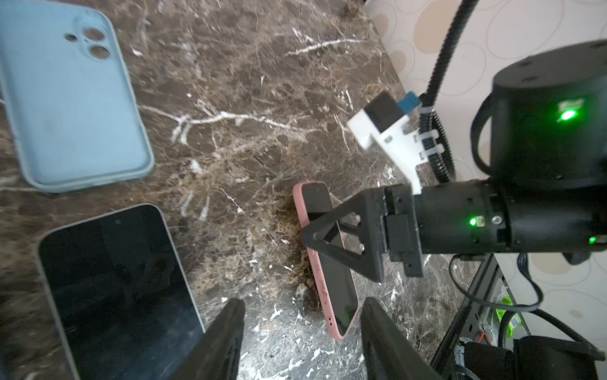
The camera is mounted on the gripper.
Still short of the pink phone case at (298, 197) after the jaws advance 7.2 centimetres straight ahead? True or false?
True
